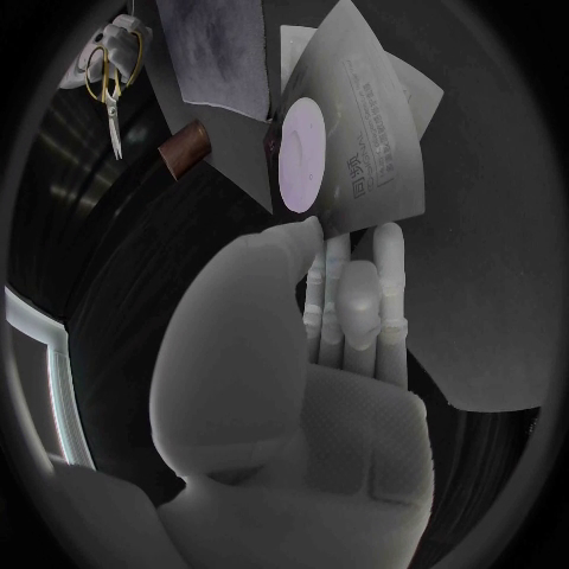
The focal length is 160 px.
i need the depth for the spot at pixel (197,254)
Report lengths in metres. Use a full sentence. The spot at pixel (197,254) appears at a camera distance of 0.703m.
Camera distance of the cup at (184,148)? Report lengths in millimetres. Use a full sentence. The depth of the cup at (184,148) is 269mm.
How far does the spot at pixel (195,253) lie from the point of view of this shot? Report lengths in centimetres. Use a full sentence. Seen from the camera, the spot at pixel (195,253) lies at a depth of 70.5cm.
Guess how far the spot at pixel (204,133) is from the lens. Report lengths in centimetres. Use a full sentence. From where the picture was taken, the spot at pixel (204,133) is about 28.1cm away.
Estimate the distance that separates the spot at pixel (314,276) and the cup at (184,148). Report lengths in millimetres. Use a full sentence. The spot at pixel (314,276) and the cup at (184,148) sit about 378mm from each other.
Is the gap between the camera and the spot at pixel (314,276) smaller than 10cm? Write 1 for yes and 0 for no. 0
